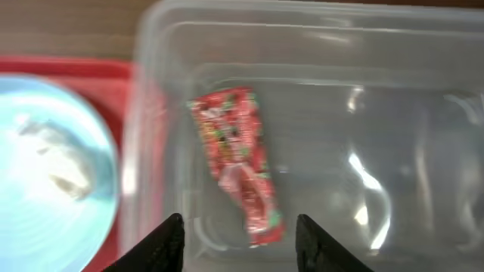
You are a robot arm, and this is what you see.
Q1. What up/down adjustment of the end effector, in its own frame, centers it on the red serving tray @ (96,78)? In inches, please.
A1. It's 1.0 in up in the gripper's frame.

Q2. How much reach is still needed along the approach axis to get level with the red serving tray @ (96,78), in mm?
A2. About 150 mm, forward only.

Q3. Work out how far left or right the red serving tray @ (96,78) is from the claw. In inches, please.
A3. Close to 5.2 in left.

